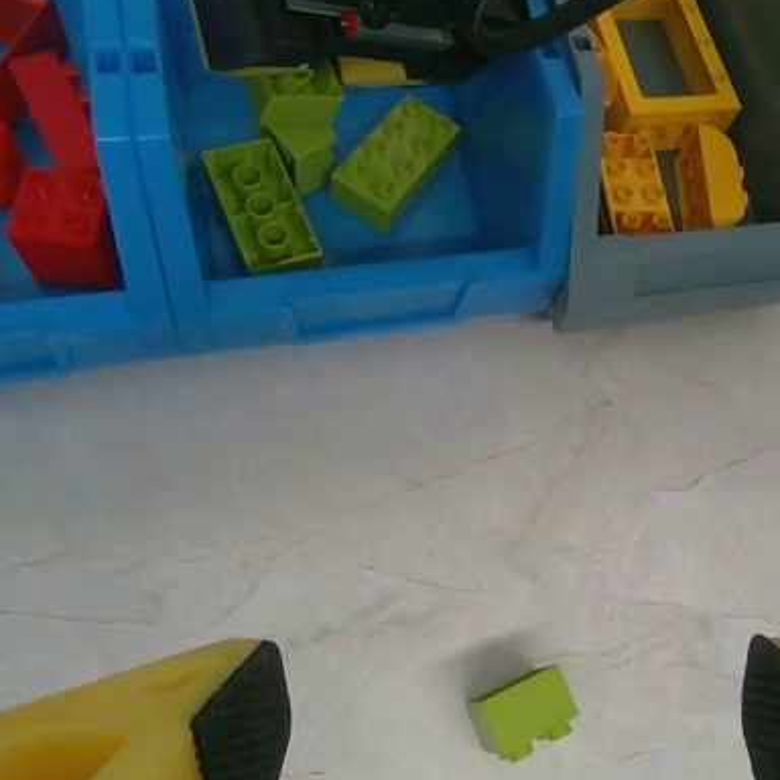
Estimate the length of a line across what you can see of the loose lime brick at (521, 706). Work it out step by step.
Actual size ≈ 2.1 cm
Edges: (510, 683), (538, 740)
Size in the image = √((538 − 510)² + (740 − 683)²) = 64 px
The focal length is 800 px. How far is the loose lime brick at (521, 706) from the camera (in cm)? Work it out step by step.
Depth = focal length × actual size ÷ size in the image = 800 × 2.1 ÷ 64 = 26.2 cm
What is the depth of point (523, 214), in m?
0.330
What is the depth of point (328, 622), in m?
0.308
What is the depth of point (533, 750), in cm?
28.0
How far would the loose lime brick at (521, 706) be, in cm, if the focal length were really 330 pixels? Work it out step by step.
Depth = focal length × actual size ÷ size in the image = 330 × 2.1 ÷ 64 = 10.8 cm
